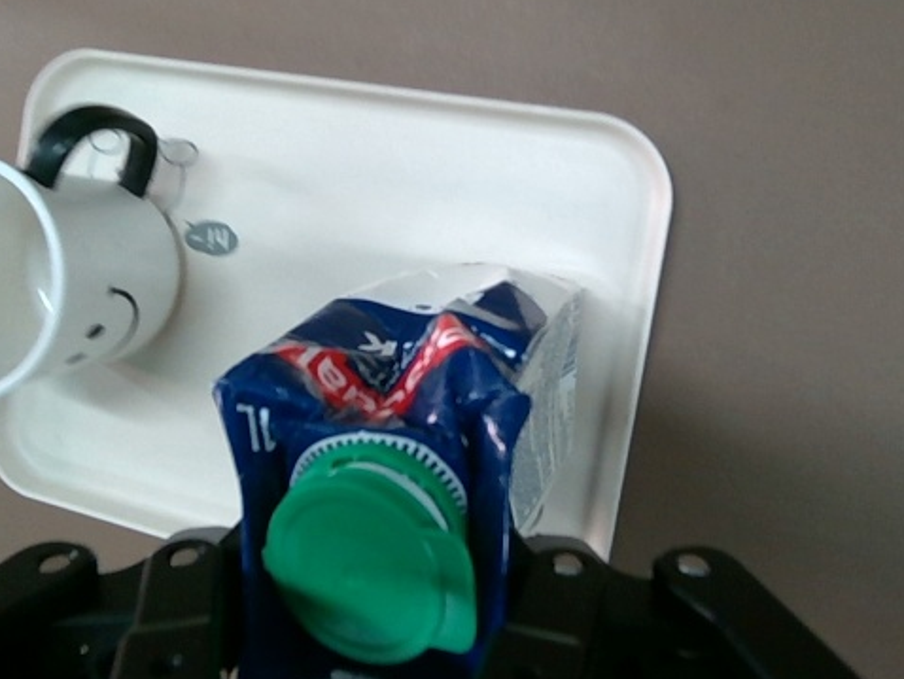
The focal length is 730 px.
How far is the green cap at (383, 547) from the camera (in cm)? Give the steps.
Real size: about 3.3 cm
Edges: (266, 563), (464, 536)
Apparent size = sqrt((464 - 266)^2 + (563 - 536)^2) = 200 px
Distance from the camera = focal length * real size / apparent size = 730 * 3.3 / 200 = 12.0 cm
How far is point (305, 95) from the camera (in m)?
0.336
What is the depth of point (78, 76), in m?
0.363
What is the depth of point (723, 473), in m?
0.294
